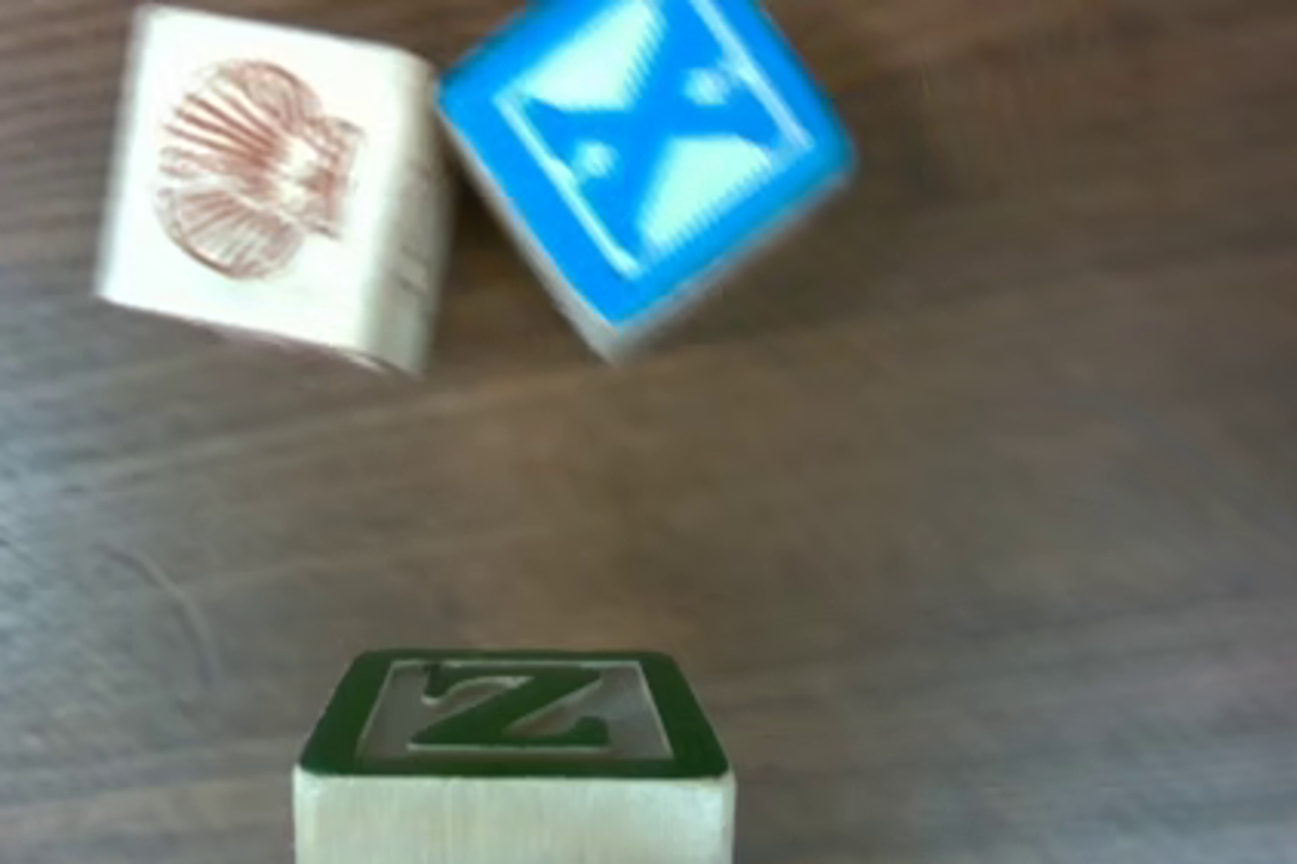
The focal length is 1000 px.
Q: If a box is put right beside the red-brown shell drawing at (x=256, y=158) on its left-hand side in the picture, is it horizontally closer to the blue cube at (x=653, y=139) than the red-brown shell drawing is?
(A) yes
(B) no
A: (B) no
Q: Should I advise someone starting from the blue cube at (x=653, y=139) to search to the right in the image for the red-brown shell drawing?
(A) yes
(B) no
A: (B) no
